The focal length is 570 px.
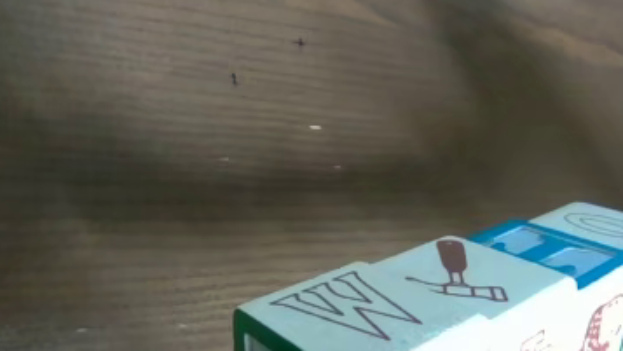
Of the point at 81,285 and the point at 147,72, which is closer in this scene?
the point at 81,285

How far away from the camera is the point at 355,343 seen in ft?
0.29

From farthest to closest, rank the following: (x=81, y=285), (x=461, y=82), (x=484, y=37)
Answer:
(x=484, y=37), (x=461, y=82), (x=81, y=285)

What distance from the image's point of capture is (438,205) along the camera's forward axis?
25.3 cm

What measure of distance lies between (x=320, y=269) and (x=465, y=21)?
0.16 meters

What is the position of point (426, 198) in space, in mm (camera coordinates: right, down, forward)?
(48, 10, 250)

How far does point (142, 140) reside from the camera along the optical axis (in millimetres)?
174

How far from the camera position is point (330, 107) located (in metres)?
0.23

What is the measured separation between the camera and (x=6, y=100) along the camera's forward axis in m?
0.15

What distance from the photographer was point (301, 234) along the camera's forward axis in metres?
0.20

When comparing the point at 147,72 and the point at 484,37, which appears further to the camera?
the point at 484,37

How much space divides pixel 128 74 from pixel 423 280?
11.6cm

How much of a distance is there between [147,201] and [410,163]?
0.12m

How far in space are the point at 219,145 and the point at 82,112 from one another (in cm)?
4.7

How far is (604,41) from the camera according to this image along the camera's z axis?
39.2 centimetres

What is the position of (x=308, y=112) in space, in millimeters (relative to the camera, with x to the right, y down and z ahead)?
(-2, -24, 220)

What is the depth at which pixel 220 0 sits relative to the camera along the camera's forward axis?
207 mm

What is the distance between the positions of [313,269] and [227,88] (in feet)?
0.23

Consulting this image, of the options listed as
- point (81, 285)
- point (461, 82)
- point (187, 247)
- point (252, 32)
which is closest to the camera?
point (81, 285)

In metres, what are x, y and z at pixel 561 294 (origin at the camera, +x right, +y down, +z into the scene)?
(0.045, 0.022, 0.110)

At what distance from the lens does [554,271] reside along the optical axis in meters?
0.12

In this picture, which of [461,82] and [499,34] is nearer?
[461,82]
